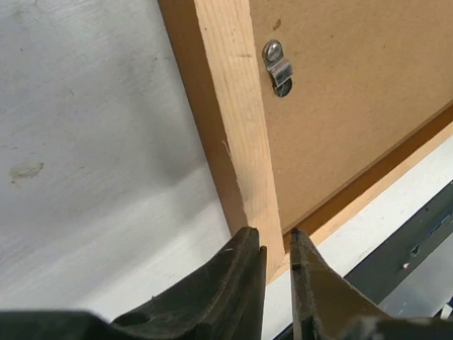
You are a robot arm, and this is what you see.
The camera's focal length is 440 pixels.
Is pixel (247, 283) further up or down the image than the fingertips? Down.
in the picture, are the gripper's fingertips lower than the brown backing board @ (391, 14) Yes.
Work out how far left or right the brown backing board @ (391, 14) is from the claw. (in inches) 1.7 in right.
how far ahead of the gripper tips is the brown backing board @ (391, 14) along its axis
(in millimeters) About 80 mm.
